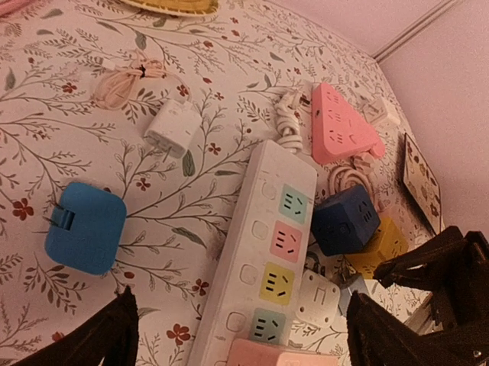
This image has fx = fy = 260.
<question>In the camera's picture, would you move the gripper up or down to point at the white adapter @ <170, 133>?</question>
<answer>Needs to go up.</answer>
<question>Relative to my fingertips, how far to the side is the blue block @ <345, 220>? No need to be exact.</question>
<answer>Best guess: 4 inches to the right.</answer>
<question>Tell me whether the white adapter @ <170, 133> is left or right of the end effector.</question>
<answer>Left for the white adapter @ <170, 133>.</answer>
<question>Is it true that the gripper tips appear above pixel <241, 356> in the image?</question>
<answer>Yes.</answer>
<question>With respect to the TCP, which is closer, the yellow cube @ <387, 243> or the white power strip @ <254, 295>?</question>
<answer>The white power strip is the nearer one.</answer>
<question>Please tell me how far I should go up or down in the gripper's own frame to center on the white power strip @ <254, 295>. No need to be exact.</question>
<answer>Go 3 inches down.</answer>
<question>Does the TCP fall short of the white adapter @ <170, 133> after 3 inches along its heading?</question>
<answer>Yes</answer>
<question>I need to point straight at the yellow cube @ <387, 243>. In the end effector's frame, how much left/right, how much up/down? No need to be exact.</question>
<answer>Move 7 inches to the right and 4 inches down.</answer>
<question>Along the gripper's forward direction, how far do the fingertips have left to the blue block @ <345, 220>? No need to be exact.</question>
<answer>Roughly 6 inches ahead of the tips.</answer>
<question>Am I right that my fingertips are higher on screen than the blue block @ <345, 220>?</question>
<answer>No.</answer>
